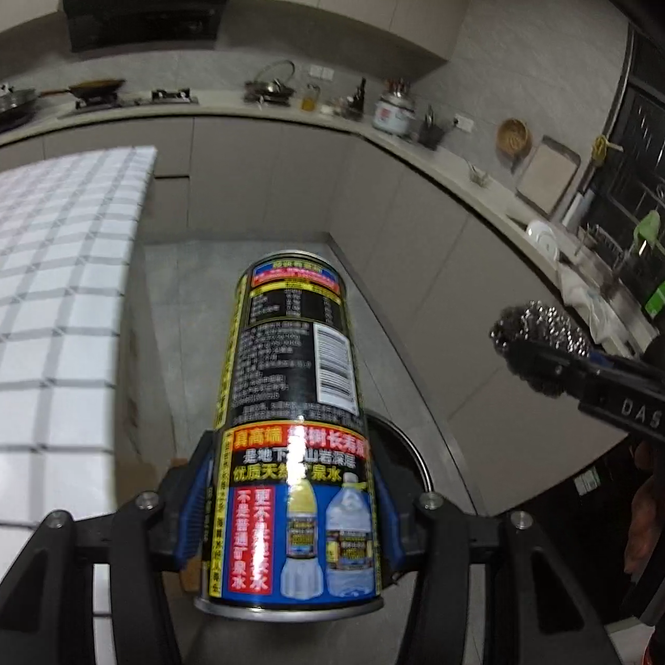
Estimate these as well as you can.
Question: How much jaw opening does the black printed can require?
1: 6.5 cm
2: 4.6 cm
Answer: 2

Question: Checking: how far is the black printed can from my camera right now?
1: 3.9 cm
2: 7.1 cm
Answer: 2

